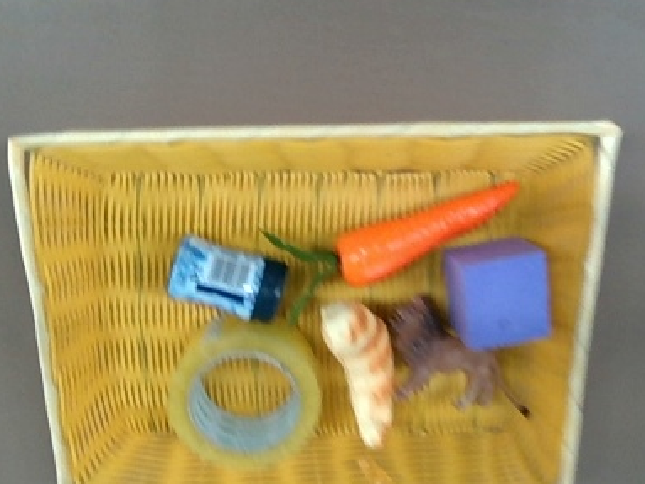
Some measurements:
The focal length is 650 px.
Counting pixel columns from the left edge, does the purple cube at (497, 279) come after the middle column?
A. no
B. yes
B. yes
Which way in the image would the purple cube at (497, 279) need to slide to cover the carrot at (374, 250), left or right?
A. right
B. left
B. left
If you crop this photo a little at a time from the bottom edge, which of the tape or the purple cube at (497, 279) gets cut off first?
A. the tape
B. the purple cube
A. the tape
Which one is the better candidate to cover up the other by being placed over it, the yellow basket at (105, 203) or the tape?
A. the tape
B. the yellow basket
B. the yellow basket
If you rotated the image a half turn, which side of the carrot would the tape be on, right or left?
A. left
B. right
B. right
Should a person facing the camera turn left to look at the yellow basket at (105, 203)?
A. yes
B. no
B. no
